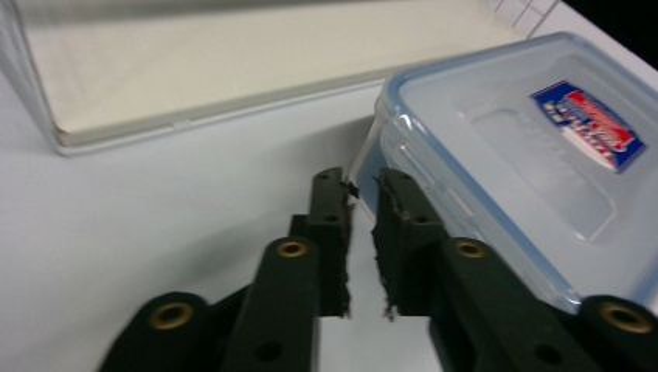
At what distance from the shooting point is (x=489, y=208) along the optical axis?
117 millimetres

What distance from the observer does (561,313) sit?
6.3 cm

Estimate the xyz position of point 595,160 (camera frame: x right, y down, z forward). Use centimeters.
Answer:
(11.6, -1.1, 14.5)

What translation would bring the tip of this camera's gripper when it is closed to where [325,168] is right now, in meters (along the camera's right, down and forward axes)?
(-0.012, -0.018, 0.083)

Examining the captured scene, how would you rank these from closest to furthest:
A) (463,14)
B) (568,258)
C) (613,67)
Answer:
(568,258)
(613,67)
(463,14)

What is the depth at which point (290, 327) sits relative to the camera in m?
0.05

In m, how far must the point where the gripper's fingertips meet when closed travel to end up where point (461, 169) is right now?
0.04

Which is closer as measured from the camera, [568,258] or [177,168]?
[568,258]

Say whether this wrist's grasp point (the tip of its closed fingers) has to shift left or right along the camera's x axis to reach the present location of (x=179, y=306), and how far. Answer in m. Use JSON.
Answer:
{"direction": "left", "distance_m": 0.037}

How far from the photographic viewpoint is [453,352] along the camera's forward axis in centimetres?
6.7

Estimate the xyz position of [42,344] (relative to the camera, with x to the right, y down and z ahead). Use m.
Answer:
(-0.101, 0.056, 0.118)

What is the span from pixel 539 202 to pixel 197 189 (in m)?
0.15

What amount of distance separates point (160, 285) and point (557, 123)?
189 mm

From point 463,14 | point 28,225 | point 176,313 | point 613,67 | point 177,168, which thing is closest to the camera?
point 176,313

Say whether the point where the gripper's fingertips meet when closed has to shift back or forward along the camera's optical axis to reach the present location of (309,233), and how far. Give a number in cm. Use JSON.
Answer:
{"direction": "back", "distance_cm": 3.2}

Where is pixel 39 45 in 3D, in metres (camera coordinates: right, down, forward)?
(-0.149, -0.072, 0.172)

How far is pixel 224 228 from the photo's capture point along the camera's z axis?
16.0 centimetres

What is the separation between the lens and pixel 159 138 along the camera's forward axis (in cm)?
17.7

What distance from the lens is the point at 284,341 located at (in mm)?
51

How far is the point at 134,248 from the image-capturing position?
144mm

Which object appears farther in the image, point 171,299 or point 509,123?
point 509,123

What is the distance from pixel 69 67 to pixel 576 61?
28.5 centimetres

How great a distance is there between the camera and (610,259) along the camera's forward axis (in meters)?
0.12

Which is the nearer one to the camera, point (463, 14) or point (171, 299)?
point (171, 299)

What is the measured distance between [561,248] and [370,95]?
164 millimetres

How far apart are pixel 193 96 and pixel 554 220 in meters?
0.18

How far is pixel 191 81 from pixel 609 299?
7.74 inches
